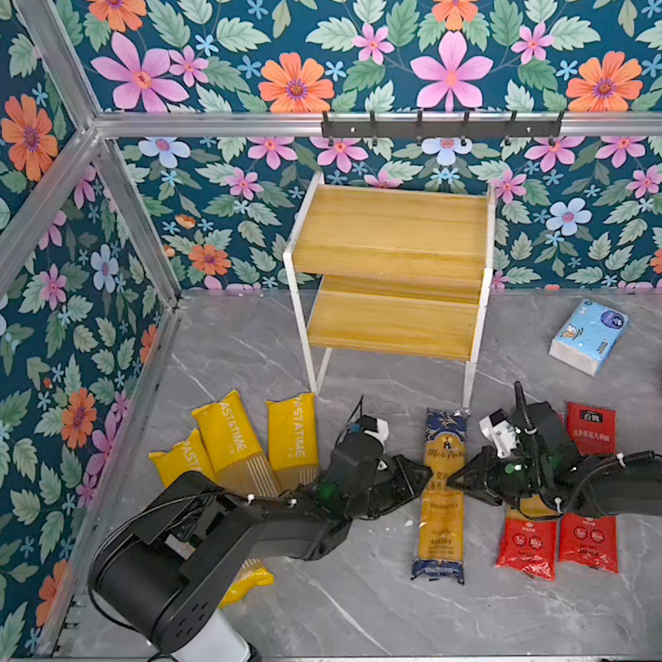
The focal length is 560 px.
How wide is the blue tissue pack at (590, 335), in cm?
10.8
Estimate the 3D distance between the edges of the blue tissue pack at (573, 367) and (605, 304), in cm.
14.9
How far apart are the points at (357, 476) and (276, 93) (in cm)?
63.0
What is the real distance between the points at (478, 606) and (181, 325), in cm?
81.8
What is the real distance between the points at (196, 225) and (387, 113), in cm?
46.0
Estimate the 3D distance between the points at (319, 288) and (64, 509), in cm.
55.8
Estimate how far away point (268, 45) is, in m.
0.858
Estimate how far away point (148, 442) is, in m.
1.017
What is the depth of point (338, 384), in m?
1.083
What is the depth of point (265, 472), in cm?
93.7
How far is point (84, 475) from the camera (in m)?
0.974
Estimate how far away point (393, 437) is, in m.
1.011
